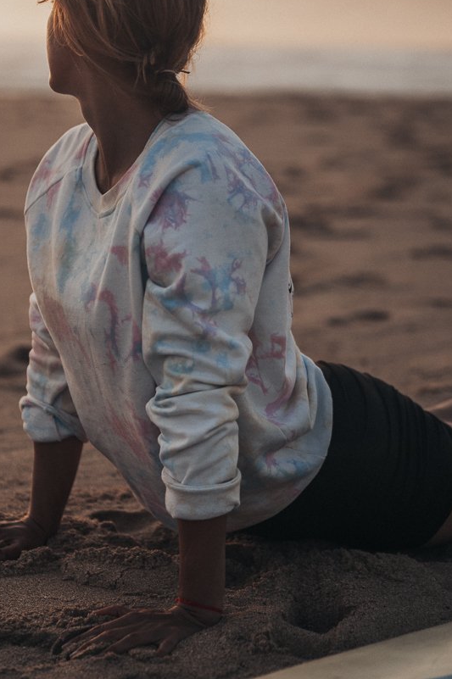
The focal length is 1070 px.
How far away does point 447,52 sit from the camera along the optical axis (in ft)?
177

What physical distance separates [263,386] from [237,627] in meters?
0.44

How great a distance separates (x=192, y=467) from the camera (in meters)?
1.82

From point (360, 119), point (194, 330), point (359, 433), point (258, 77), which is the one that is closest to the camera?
point (194, 330)

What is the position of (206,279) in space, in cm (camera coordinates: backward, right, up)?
(-180, -3, 10)

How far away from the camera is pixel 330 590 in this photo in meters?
2.19

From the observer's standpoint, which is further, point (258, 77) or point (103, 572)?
point (258, 77)

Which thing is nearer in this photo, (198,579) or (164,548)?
(198,579)

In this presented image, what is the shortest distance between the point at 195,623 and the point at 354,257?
3.78 meters

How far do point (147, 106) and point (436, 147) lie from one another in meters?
8.67

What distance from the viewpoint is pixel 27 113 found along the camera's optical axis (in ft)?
42.1

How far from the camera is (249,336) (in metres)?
2.00

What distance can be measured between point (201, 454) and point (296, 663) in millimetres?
423

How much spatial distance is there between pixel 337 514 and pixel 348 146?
26.6 feet

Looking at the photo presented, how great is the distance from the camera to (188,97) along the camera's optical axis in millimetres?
1961

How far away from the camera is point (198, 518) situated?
1.85 metres

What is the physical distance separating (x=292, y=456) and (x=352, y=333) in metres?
2.15

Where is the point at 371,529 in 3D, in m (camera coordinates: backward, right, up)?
(-2.31, 0.31, -0.40)

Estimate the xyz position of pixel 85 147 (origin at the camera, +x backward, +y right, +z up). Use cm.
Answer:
(-212, -28, 38)

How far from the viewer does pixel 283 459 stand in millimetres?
2114

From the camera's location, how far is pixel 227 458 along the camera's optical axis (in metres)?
1.85

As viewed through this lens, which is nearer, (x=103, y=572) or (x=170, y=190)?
(x=170, y=190)

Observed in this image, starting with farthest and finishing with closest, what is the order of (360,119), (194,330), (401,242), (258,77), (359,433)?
(258,77) → (360,119) → (401,242) → (359,433) → (194,330)
